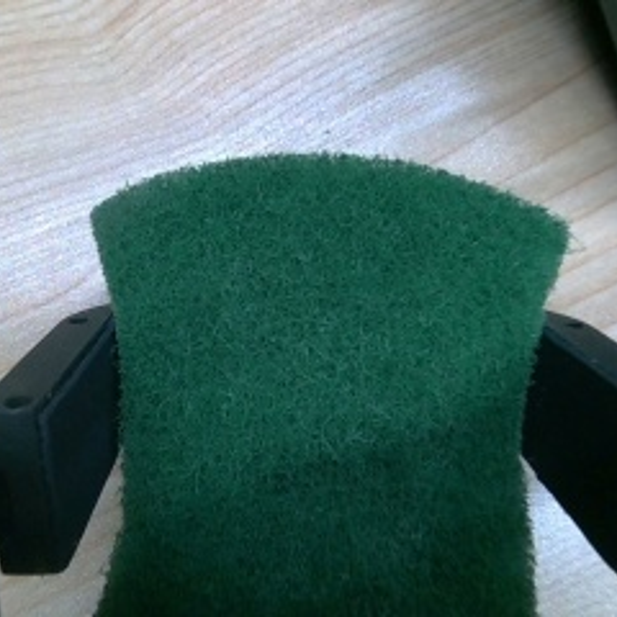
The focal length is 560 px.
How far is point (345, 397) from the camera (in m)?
0.075
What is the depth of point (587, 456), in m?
0.076
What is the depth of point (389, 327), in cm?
7.6
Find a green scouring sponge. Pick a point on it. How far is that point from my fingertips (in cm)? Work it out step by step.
Where the fingertips would meet: at (312, 345), depth ≈ 11.4 cm
Green scouring sponge: at (330, 281), depth ≈ 7.6 cm
Forward = object depth − fingertip depth = 7.6 − 11.4 = -3.8 cm
Right of the fingertips ≈ -0.1 cm
Down from the fingertips ≈ -1.1 cm
Distance = √(forward² + right² + down²) = √((-3.8)² + (-0.1)² + (-1.1)²) = 4.0 cm
